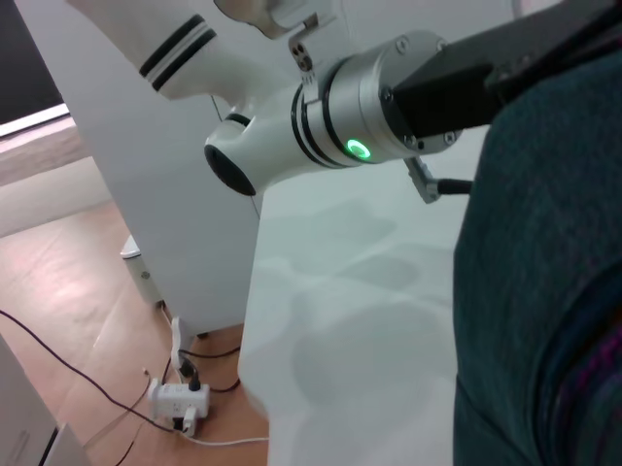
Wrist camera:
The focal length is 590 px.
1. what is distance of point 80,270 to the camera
Approximately 271.2 centimetres
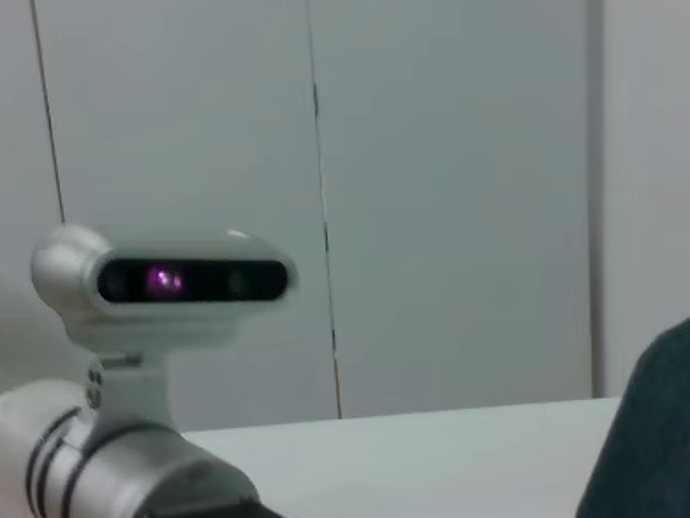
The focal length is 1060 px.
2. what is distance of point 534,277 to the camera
Approximately 130.2 centimetres
